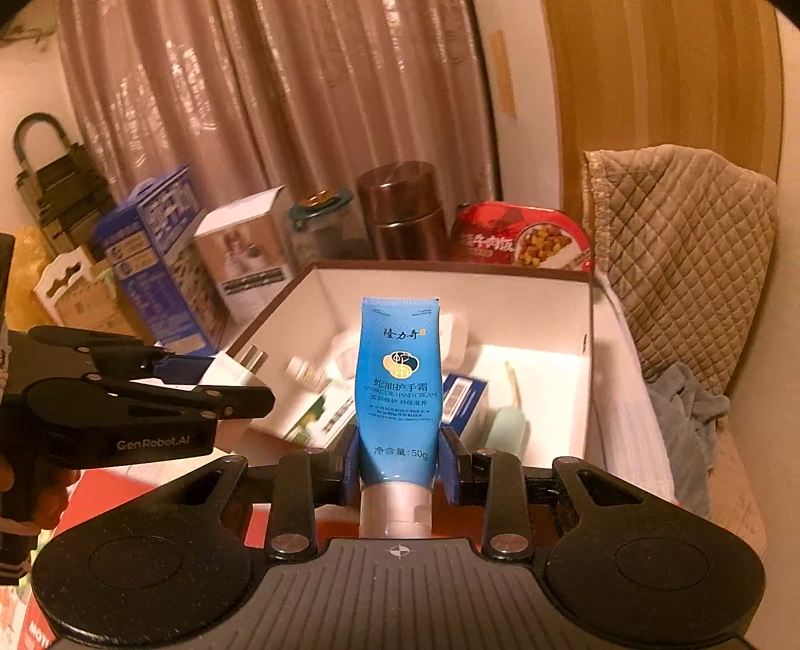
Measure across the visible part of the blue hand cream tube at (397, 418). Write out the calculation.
Actual span ≈ 3.3 cm
Endpoints: (356, 418), (441, 418)
Span in pixels = 441 − 356 = 85 px
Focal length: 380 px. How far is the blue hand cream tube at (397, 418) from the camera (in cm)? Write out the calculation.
Depth = focal length × actual span / span in pixels = 380 × 3.3 / 85 = 14.8 cm
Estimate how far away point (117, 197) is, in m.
1.42
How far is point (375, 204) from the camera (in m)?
0.45
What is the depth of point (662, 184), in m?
0.42
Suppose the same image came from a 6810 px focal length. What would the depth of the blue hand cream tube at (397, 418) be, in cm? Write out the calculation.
Depth = focal length × actual span / span in pixels = 6810 × 3.3 / 85 = 264.4 cm
